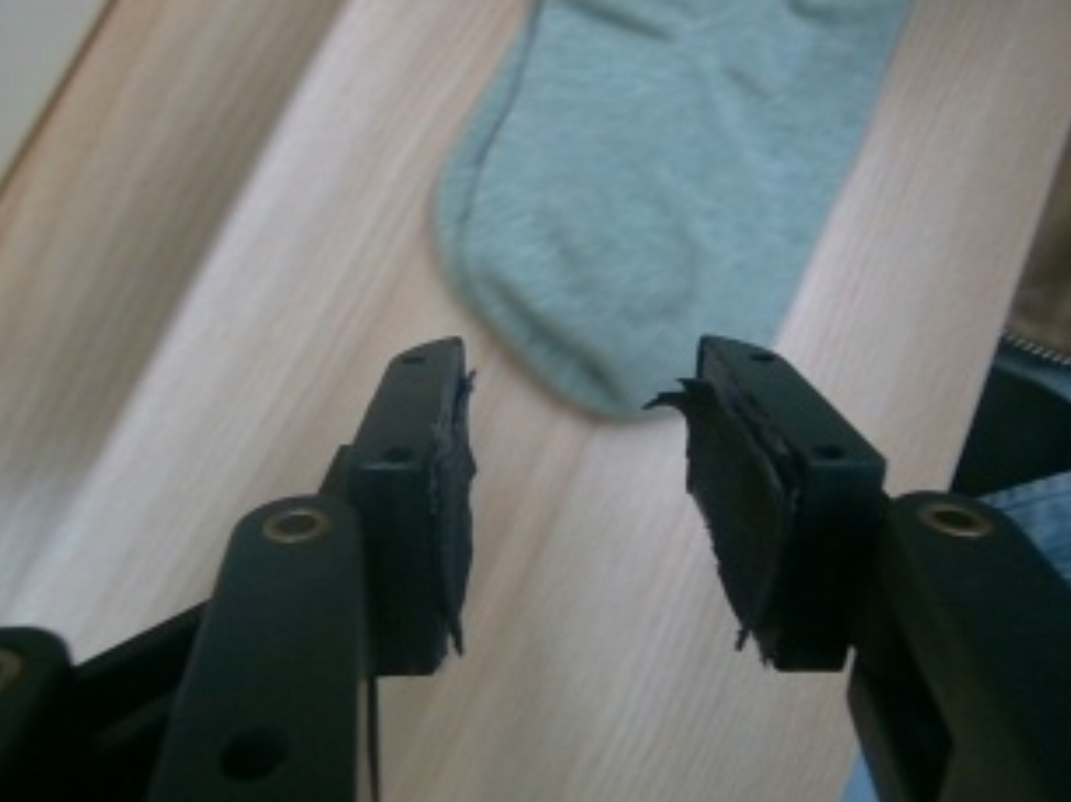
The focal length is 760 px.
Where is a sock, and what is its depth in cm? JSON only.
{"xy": [645, 176], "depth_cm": 16.0}
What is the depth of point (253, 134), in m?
0.166
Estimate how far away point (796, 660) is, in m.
0.085
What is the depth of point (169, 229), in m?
0.160
